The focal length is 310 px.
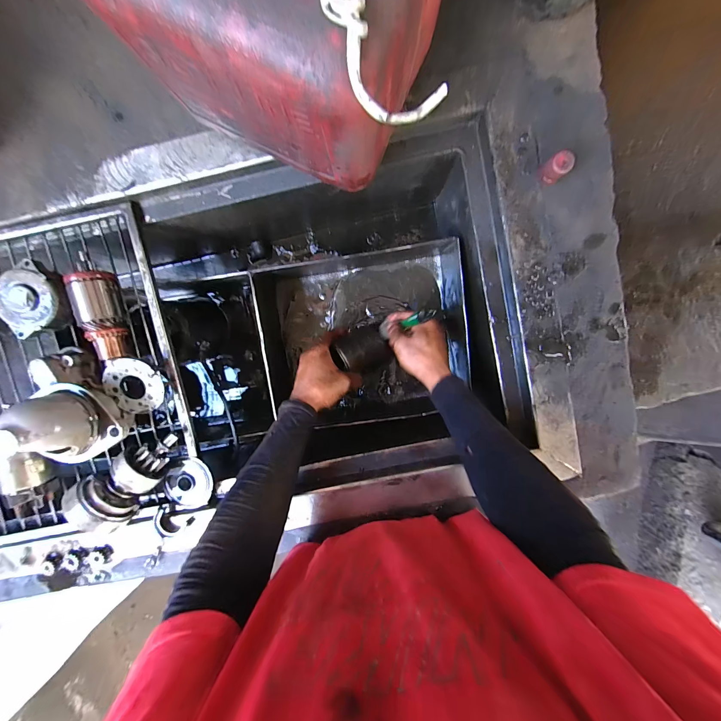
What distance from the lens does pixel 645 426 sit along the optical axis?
1.159 metres

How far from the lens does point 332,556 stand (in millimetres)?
345

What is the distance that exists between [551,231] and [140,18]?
1.410 feet

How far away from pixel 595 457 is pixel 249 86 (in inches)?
21.61

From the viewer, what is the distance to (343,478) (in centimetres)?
45.2

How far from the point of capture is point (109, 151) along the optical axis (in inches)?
15.52

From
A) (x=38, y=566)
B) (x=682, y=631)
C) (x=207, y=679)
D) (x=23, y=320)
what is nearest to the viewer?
(x=682, y=631)

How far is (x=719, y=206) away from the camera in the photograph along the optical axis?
1.618 feet

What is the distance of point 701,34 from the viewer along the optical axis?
1.503 feet

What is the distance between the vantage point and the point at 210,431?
68.2cm

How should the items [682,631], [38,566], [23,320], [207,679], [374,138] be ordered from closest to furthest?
[682,631] → [207,679] → [374,138] → [23,320] → [38,566]

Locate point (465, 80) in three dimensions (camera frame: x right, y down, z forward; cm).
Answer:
(12.5, -33.3, 36.9)

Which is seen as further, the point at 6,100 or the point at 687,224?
the point at 687,224

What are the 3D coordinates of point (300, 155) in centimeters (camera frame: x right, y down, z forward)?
(-6.2, -20.9, 31.8)

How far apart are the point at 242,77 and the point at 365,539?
1.473ft

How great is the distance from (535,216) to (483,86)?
0.541 feet

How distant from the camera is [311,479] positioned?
1.475 ft

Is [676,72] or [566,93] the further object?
[676,72]

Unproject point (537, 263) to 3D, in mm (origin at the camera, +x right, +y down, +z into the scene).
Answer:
(222, -122, 390)

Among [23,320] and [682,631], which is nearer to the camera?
[682,631]

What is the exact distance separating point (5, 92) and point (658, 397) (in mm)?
1045

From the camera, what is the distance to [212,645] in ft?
0.781

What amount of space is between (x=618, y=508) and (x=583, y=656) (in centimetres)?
175.1
